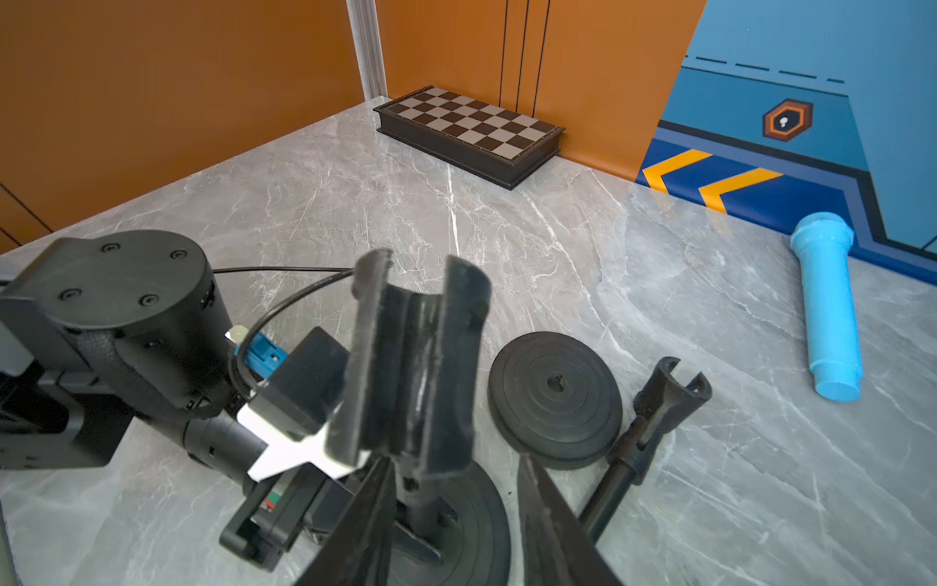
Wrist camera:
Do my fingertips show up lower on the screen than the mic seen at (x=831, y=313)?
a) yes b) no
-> a) yes
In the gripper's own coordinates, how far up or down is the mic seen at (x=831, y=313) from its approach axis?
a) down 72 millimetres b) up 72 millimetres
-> a) down 72 millimetres
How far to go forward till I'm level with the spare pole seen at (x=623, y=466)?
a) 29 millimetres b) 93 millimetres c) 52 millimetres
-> b) 93 millimetres
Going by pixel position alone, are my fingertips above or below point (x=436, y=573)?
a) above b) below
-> a) above
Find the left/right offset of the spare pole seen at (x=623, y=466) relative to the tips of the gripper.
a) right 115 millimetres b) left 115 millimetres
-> a) right 115 millimetres
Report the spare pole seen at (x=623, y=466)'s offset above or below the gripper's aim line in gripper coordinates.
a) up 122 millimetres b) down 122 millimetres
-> b) down 122 millimetres
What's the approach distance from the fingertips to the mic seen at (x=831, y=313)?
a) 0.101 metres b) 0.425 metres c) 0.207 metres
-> c) 0.207 metres
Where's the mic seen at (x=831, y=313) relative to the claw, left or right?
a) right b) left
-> a) right
